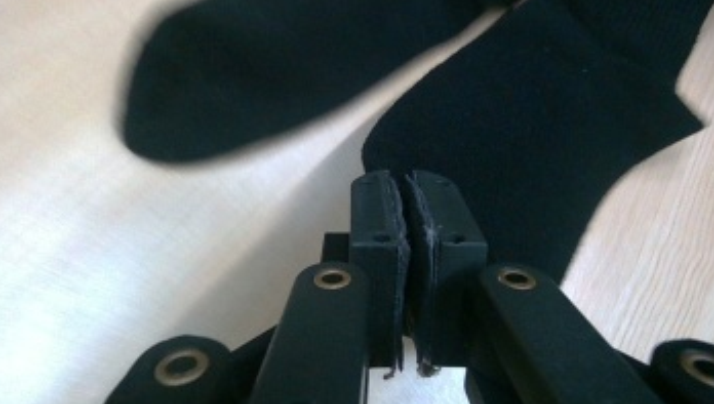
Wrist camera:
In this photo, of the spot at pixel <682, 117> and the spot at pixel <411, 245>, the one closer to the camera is the spot at pixel <411, 245>.
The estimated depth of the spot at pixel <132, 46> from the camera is 16.0 cm.
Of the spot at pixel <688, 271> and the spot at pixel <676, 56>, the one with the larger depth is the spot at pixel <676, 56>.
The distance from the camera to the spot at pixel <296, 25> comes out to 17.6 cm.
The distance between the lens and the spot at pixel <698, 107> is 20.8 cm.
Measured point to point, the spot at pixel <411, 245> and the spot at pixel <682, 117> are 17.6 cm apart.
